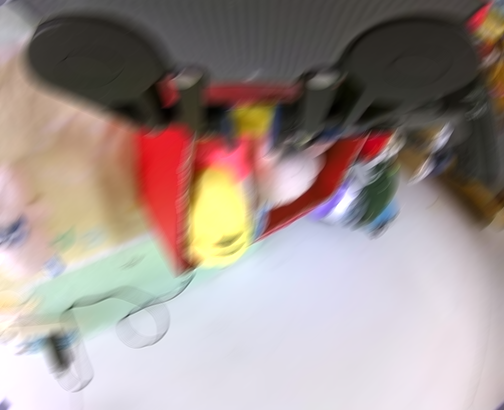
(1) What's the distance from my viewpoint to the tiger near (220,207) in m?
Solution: About 0.166 m.
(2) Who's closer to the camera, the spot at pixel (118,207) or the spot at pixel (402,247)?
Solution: The spot at pixel (118,207).
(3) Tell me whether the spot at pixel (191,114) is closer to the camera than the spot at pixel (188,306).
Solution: Yes.
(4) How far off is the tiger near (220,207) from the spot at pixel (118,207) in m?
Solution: About 0.195 m.
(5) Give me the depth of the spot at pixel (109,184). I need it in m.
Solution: About 0.248 m.
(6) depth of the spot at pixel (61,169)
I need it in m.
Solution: About 0.187 m.
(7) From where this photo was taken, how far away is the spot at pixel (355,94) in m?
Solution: About 0.063 m.
